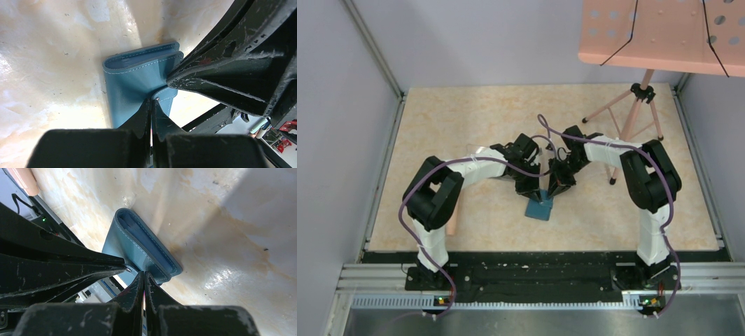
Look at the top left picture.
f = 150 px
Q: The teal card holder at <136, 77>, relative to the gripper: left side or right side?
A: Left
